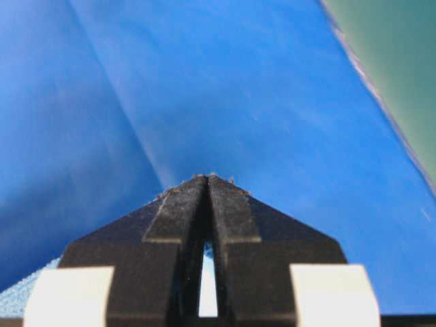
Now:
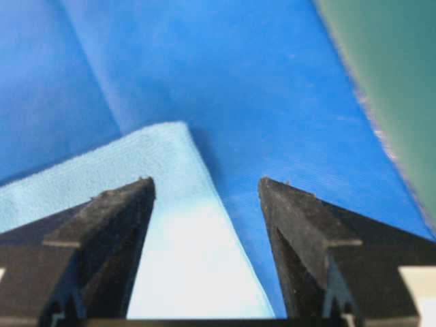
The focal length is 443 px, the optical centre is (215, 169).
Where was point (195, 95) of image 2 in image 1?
[156, 35]
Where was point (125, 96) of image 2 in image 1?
[85, 38]
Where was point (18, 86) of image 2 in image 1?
out of view
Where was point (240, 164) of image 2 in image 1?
[201, 99]
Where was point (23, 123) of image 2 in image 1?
out of view
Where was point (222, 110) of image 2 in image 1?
[182, 48]
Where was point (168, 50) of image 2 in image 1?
out of view
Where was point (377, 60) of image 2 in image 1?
out of view
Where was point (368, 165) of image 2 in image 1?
[327, 96]
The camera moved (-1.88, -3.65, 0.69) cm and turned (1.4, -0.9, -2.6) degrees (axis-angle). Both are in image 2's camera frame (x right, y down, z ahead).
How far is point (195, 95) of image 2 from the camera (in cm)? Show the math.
In image 1: (156, 35)
Lens distortion: small
Without the rotation = (156, 35) rotated by (-1.4, 0.9, 2.6) degrees = (169, 45)
Disparity in y = 45 − 95 = -50 px
Pixels from centre = 45 − 169 = -124 px
Depth = (focal length × move down − pixels from centre × move ahead) / disparity = (443 × (-3.65) − (-124) × 0.69) / (-50) = (-1616.95 − (-85.56)) / (-50) = -1531.39 / (-50) = 30.6 cm
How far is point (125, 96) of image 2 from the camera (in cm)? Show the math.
In image 1: (85, 38)
Lens distortion: small
Without the rotation = (85, 38) rotated by (-1.4, 0.9, 2.6) degrees = (99, 45)
Disparity in y = 45 − 96 = -51 px
Pixels from centre = 45 − 169 = -124 px
Depth = (focal length × move down − pixels from centre × move ahead) / disparity = (443 × (-3.65) − (-124) × 0.69) / (-51) = (-1616.95 − (-85.56)) / (-51) = -1531.39 / (-51) = 30.0 cm
